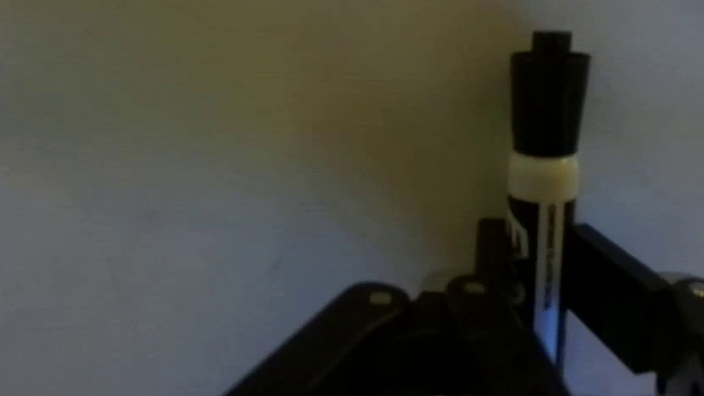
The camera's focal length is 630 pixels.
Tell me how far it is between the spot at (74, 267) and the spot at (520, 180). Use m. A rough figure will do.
0.14

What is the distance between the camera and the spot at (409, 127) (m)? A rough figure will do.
0.16

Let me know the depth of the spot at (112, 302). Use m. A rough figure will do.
0.20

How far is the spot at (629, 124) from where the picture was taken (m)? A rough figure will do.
0.15

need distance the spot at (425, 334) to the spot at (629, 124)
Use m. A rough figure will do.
0.08

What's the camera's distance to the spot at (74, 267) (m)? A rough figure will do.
0.20

